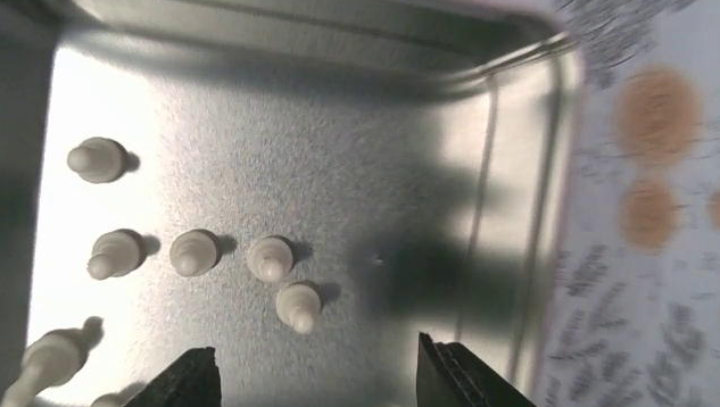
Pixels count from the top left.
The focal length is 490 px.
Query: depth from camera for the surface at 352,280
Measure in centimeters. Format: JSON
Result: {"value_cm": 18.5}
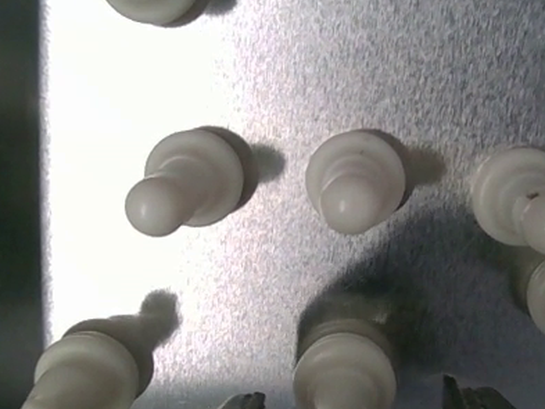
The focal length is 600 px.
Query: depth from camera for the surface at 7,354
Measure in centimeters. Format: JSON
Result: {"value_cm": 11.9}
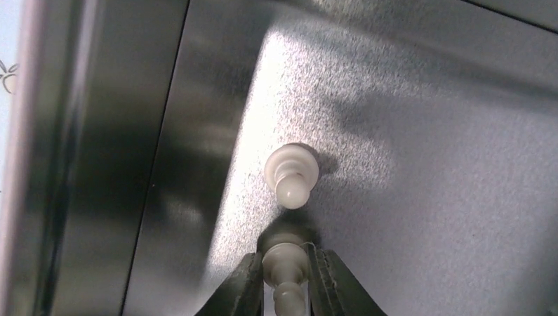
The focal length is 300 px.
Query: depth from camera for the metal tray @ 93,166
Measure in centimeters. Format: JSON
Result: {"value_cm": 9.3}
